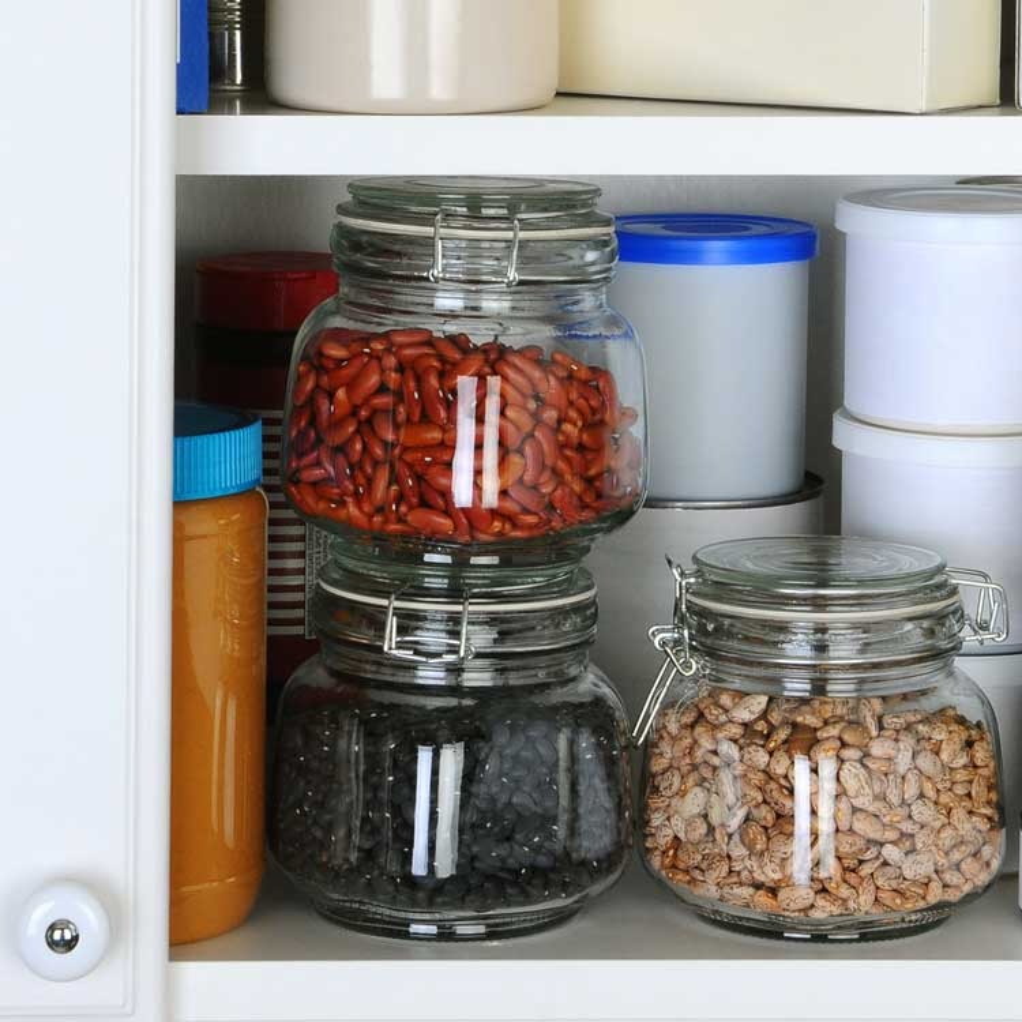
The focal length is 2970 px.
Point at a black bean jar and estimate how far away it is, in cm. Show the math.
Pixel: (451, 752)
Opposite edges: (443, 571), (457, 938)
Size in pixels = √((457 - 443)² + (938 - 571)²) = 367 px
Real size ≈ 12.4 cm
Distance from the camera = focal length × real size / size in pixels = 2970 × 12.4 / 367 = 100.3 cm
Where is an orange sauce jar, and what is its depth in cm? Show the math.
Pixel: (217, 672)
Opposite edges: (213, 935), (221, 408)
Size in pixels = √((221 - 213)² + (935 - 408)²) = 527 px
Real size ≈ 17.7 cm
Distance from the camera = focal length × real size / size in pixels = 2970 × 17.7 / 527 = 99.8 cm
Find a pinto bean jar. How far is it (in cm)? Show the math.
Pixel: (821, 741)
Opposite edges: (801, 537), (840, 938)
Size in pixels = √((840 - 801)² + (938 - 537)²) = 403 px
Real size ≈ 13.5 cm
Distance from the camera = focal length × real size / size in pixels = 2970 × 13.5 / 403 = 99.5 cm
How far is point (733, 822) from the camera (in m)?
0.999
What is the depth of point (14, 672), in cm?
95.2
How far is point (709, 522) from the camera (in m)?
1.095
